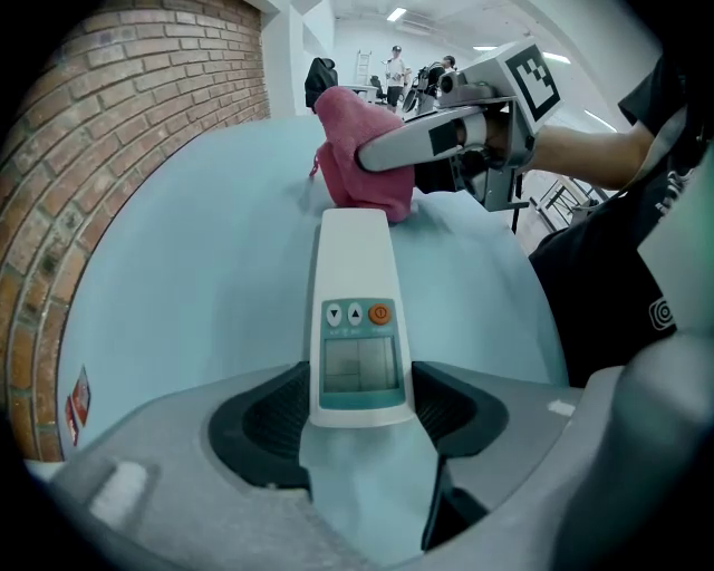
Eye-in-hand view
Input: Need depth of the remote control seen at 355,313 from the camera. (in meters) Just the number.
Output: 0.10
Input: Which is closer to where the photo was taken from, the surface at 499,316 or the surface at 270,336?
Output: surface at 270,336
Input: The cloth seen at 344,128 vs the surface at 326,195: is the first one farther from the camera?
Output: No.
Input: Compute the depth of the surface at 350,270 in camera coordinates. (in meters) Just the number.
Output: 0.11
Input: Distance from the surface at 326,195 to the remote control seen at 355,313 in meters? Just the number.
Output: 0.14
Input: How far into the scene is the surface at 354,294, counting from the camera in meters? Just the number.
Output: 0.10
